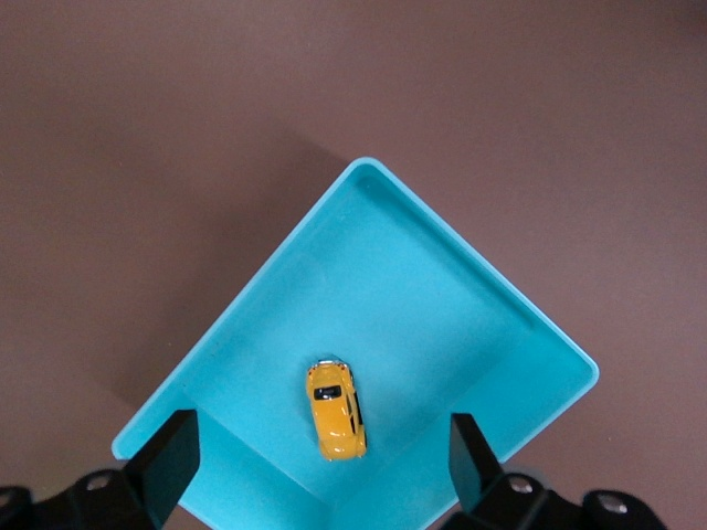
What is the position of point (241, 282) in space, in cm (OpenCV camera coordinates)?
(-10.9, 1.5, 40.5)

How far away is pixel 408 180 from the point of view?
0.38 m

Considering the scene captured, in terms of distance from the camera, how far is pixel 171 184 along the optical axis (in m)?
0.39

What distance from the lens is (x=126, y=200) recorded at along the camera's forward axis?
0.39 meters

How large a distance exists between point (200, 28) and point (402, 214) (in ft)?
0.76

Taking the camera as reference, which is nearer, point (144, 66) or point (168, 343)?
point (144, 66)

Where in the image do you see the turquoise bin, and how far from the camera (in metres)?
(419, 298), 0.395 metres

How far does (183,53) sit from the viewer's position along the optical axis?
1.183 feet

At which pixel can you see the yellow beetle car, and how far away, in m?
[337, 410], 0.392 m

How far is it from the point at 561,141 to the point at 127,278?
41.6cm

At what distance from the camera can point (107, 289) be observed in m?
0.41

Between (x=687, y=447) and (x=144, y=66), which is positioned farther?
(x=687, y=447)

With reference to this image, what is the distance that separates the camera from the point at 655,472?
425 mm

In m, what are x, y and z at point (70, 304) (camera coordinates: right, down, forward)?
(-0.283, 0.037, 0.420)

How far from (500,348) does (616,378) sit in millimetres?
120

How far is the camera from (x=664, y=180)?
365 mm

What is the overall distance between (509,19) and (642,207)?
0.20 metres

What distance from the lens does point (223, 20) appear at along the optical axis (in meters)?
0.35

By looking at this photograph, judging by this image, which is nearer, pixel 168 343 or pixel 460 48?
pixel 460 48
